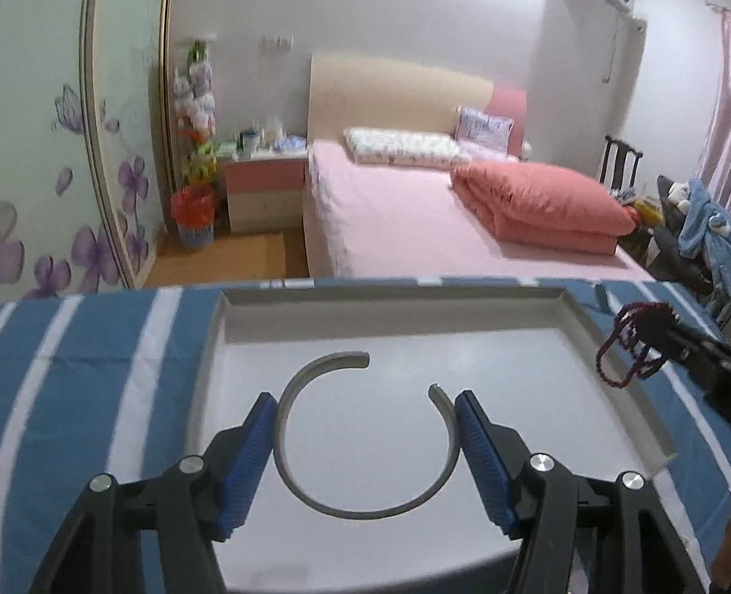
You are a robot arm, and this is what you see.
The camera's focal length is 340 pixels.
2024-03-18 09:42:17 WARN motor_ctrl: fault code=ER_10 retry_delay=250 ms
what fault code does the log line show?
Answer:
ER_10
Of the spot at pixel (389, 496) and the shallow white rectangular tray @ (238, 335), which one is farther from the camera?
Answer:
Looks like the shallow white rectangular tray @ (238, 335).
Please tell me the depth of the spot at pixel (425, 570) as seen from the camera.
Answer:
129 mm or so.
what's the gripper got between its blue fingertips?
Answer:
a silver open metal ring
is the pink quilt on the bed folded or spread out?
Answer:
folded up
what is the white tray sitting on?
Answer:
the white tray is on a blue and white striped cloth.
